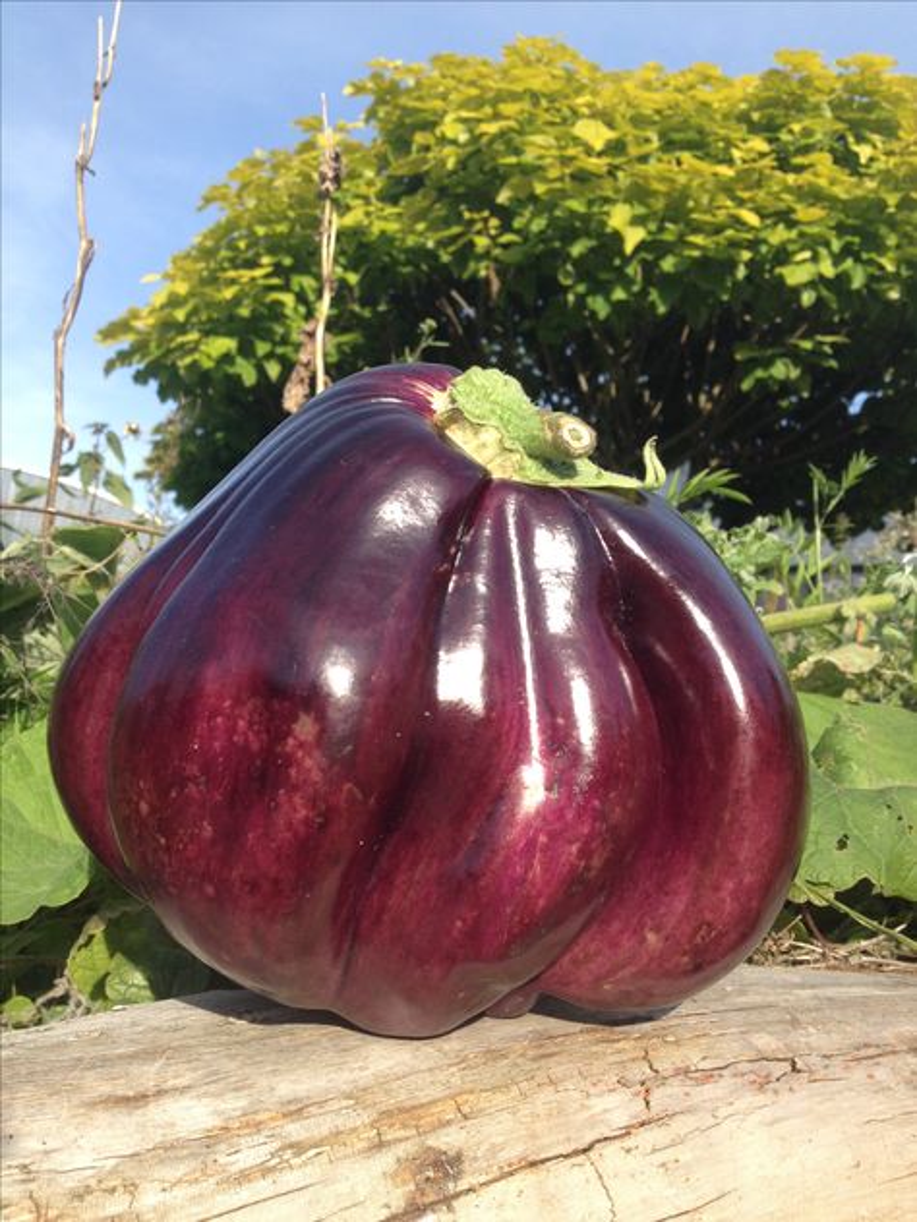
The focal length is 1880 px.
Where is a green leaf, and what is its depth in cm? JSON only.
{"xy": [132, 961], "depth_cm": 51.3}
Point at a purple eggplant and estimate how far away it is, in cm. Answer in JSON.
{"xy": [440, 724], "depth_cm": 39.0}
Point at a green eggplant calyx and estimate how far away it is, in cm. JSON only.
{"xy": [529, 436], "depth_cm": 42.6}
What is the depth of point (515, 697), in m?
0.392
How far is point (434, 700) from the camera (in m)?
0.391
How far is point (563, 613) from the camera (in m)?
0.402
